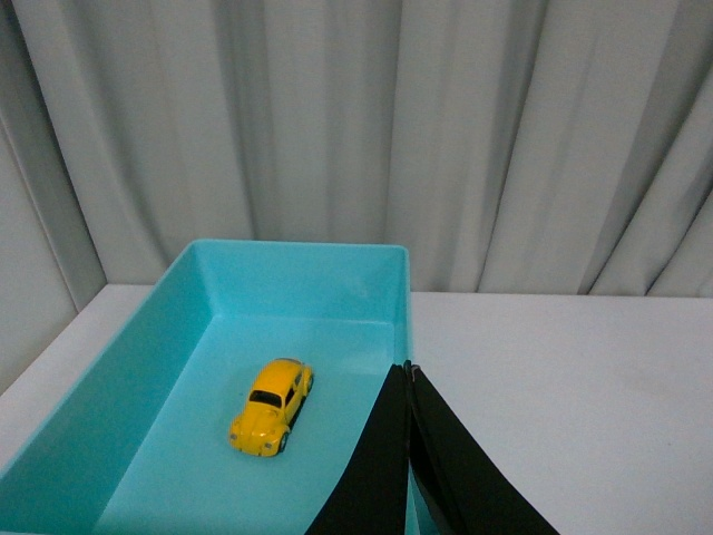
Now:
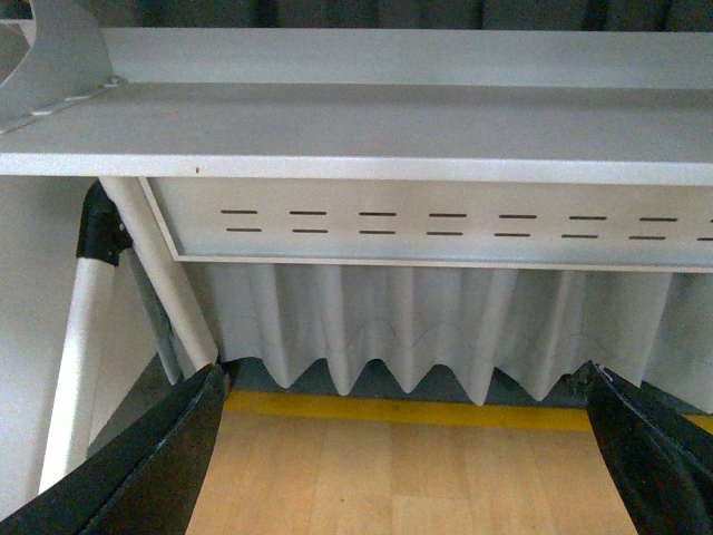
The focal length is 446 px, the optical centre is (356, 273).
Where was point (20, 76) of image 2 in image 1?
out of view
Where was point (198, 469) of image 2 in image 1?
on the gripper
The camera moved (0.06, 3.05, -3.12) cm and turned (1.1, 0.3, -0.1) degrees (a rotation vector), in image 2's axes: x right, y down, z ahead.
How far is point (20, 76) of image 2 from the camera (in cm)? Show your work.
In image 1: out of view, so can't triangulate
Depth ~ 42.4 cm
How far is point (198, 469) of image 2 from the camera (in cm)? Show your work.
In image 1: it moves with the camera, so can't triangulate
Depth ~ 8.8 cm
